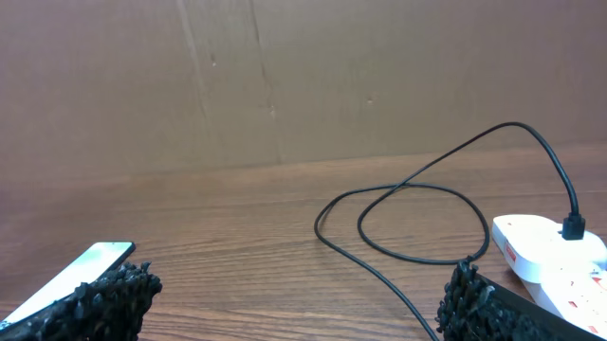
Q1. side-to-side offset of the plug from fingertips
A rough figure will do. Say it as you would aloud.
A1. two hundred forty-one millimetres right

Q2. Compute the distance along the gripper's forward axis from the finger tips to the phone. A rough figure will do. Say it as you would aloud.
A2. two hundred seventy-two millimetres

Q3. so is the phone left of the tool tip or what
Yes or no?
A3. yes

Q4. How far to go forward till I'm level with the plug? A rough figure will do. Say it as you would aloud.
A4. one hundred fifty-five millimetres

